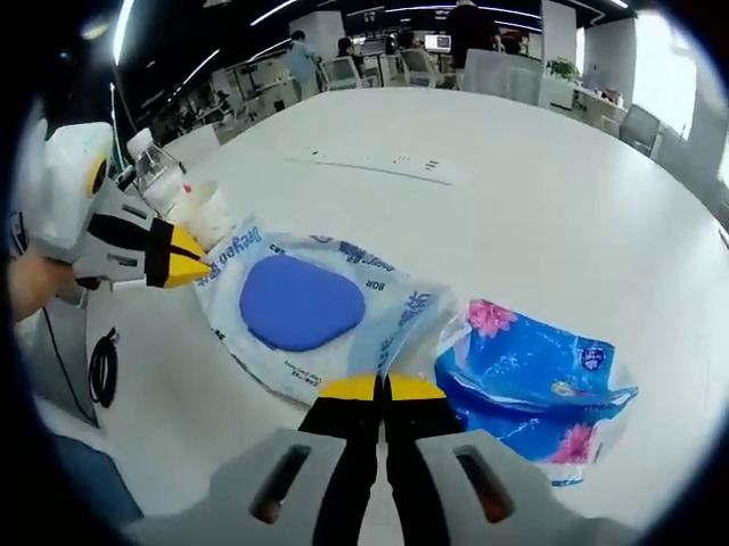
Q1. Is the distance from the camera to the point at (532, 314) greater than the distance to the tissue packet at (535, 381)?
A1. yes

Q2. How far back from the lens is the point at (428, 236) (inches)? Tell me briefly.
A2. Maybe 8.2 inches.

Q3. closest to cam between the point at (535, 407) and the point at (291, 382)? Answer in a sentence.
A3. The point at (535, 407) is in front.

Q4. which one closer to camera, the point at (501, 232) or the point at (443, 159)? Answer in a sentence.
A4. It looks like the point at (501, 232) is nearer.

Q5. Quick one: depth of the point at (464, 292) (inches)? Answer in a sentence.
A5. The depth is 6.6 inches.

